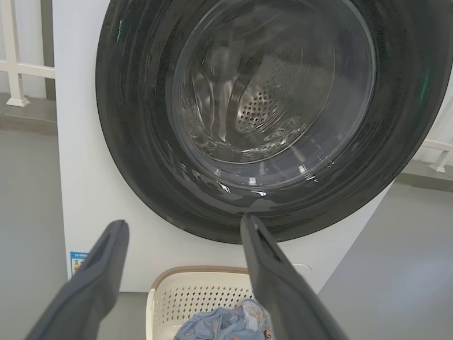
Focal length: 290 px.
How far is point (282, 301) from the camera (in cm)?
7.6
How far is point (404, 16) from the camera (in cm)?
33.7
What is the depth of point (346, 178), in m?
0.456
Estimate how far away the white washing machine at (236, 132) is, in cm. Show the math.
Real span ~ 52.7 cm
Opposite edges: (58, 132), (426, 132)
Apparent span = 426 - 58 = 368 px
Distance from the camera = focal length * real span / apparent span = 290 * 52.7 / 368 = 41.5 cm
